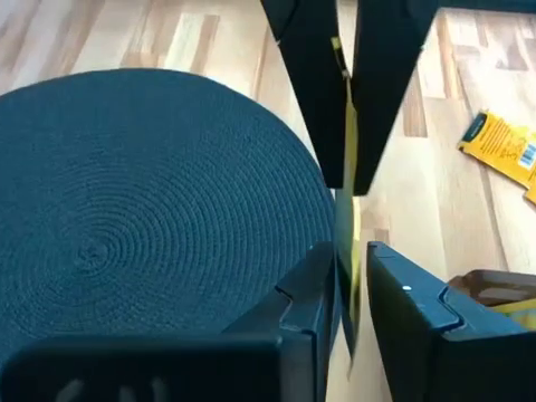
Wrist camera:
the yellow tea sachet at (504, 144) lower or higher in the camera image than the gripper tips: higher
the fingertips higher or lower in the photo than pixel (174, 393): higher
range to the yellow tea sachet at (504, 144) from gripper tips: 28.9 centimeters
